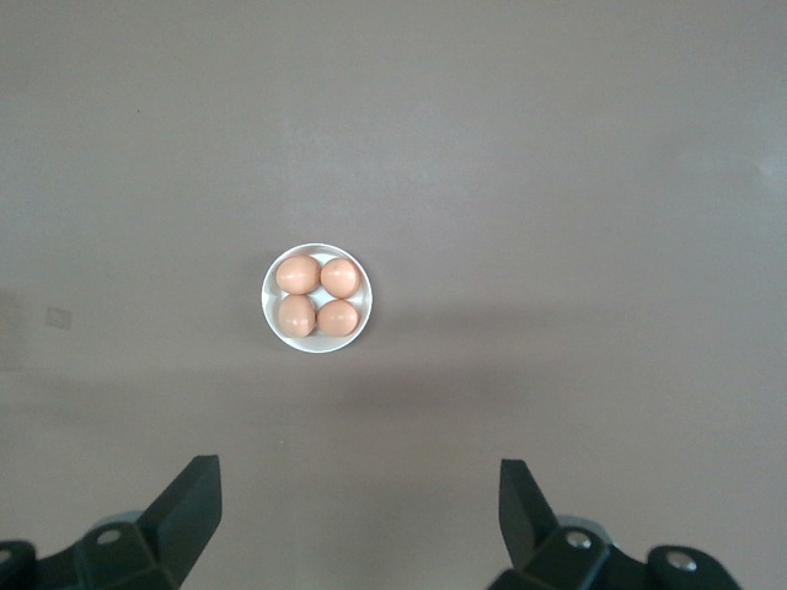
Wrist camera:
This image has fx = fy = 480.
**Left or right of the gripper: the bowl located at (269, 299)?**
Left.

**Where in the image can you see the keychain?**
Keychain not found.

